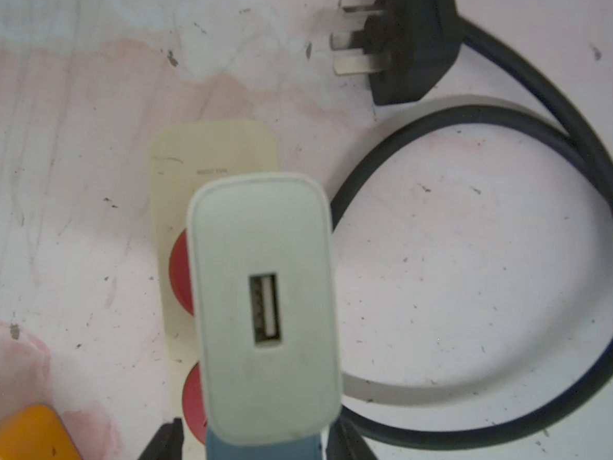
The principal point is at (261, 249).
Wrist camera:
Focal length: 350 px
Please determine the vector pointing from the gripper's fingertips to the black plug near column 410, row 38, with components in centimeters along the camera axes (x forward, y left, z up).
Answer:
1.6, -4.9, 11.2
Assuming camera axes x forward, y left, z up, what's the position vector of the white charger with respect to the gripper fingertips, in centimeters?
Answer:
-3.4, 0.0, 5.5
